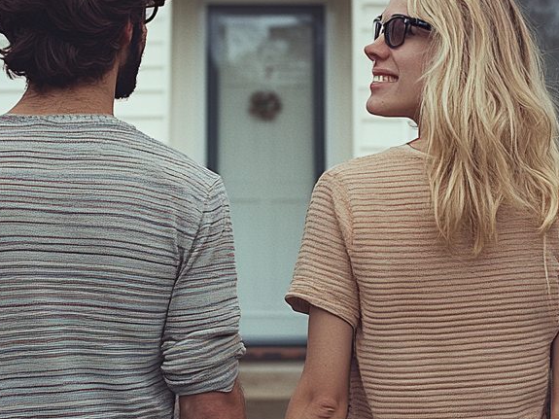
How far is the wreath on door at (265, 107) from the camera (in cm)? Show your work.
Endpoints: (248, 105), (282, 105)
True size: about 26.7 cm
Size in the image = 282 - 248 = 34 px
Focal length: about 950 px
Depth = focal length * true size / size in the image = 950 * 26.7 / 34 = 746.0 cm
